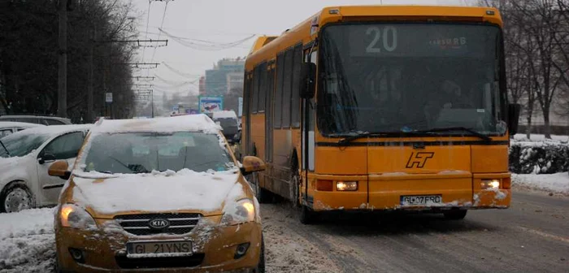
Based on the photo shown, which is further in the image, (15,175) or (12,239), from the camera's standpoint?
(15,175)

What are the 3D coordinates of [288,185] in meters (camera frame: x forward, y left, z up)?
(12.77, -0.06, -0.83)

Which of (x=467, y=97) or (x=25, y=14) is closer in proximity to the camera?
(x=467, y=97)

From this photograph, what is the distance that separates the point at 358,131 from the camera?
10.4m

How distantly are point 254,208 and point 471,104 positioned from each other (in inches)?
189

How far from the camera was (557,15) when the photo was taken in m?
26.8

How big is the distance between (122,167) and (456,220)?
648 cm

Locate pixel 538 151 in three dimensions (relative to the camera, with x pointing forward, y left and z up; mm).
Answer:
(22547, -7541, -446)

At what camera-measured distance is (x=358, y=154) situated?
1037 centimetres

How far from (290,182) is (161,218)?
6054 millimetres

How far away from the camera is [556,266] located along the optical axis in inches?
319

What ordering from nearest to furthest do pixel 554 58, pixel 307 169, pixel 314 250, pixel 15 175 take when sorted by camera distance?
pixel 314 250 → pixel 307 169 → pixel 15 175 → pixel 554 58

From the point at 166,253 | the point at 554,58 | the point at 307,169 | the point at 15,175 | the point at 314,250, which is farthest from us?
the point at 554,58

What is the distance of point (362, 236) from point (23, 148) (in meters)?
7.25

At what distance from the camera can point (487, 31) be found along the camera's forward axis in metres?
10.8

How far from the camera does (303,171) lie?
37.2 feet

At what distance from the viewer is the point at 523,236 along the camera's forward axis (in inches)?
408

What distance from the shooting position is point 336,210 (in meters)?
10.4

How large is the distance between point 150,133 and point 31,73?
1464 inches

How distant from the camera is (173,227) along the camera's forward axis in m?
6.54

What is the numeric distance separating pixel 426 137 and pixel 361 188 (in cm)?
115

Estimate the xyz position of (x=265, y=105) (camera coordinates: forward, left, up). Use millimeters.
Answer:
(15023, 378, 619)
